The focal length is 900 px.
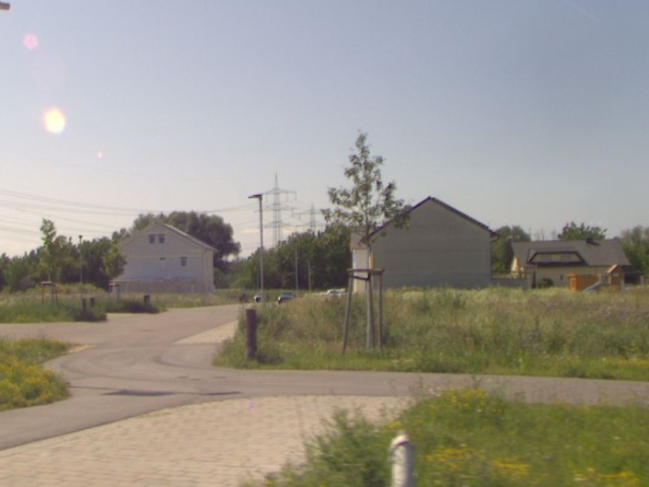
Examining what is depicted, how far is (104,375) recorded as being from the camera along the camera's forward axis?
54.2 ft

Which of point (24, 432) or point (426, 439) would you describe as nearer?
point (426, 439)

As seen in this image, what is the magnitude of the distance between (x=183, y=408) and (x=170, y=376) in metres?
4.94

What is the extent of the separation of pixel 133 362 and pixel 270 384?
6.36 m

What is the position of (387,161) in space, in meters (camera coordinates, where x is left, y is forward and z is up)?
(-1.21, 18.92, 1.59)

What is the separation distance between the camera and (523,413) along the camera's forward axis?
9.73 meters

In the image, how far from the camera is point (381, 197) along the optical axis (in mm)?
18700

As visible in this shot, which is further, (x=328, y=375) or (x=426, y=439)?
(x=328, y=375)

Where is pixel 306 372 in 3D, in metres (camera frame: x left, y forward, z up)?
(0.36, 16.31, -2.22)

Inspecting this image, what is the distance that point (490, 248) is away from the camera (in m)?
81.7

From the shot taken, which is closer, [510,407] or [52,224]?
[510,407]

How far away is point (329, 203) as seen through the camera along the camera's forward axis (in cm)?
1863

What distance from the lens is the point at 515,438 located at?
29.4 feet

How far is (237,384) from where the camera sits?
14.2 m

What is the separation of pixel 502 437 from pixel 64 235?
3704 centimetres

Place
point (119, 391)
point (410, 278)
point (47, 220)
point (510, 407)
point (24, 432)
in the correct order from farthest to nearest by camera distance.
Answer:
1. point (410, 278)
2. point (47, 220)
3. point (119, 391)
4. point (510, 407)
5. point (24, 432)

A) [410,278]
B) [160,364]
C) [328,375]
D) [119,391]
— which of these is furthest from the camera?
[410,278]

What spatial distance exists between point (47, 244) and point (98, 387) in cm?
2979

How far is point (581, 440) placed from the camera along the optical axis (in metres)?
8.94

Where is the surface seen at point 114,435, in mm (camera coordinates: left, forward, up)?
(2062, 8683, -1829)

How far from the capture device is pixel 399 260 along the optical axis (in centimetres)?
8169

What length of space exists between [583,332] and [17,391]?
1702cm

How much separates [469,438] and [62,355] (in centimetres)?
1606
